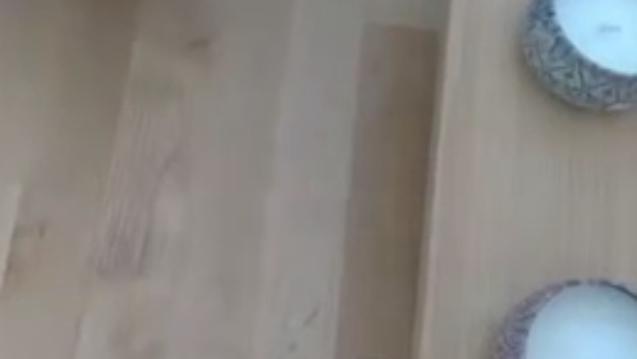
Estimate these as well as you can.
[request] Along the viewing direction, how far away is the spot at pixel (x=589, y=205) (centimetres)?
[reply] The camera is 32.6 centimetres from the spot at pixel (x=589, y=205).
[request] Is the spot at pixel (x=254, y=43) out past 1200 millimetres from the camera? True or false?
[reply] false
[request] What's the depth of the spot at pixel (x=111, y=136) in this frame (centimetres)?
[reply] Approximately 46.7 centimetres.
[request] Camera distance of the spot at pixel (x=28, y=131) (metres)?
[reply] The spot at pixel (x=28, y=131) sits about 0.460 metres away.
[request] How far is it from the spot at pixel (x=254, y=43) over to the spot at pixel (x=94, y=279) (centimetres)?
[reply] The distance is about 17.7 centimetres.
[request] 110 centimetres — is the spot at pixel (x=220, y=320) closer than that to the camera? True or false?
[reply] true
